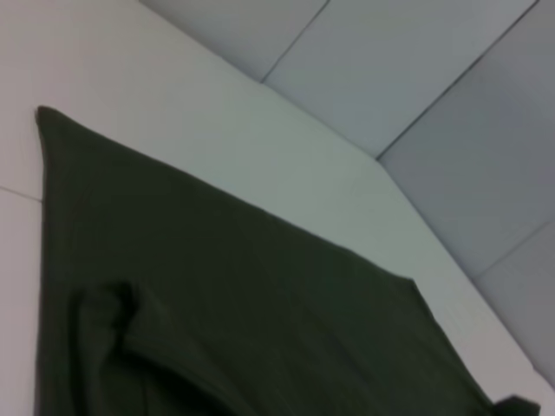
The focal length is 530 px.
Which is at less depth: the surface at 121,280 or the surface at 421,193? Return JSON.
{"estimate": "surface at 121,280"}
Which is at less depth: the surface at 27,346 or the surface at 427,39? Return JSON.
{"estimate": "surface at 27,346"}
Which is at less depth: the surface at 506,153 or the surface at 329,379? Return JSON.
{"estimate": "surface at 329,379"}
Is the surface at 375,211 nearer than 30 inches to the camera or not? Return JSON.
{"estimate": false}
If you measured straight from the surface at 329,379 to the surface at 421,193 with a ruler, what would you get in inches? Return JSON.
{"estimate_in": 31.8}
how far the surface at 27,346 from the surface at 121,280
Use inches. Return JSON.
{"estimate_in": 3.3}
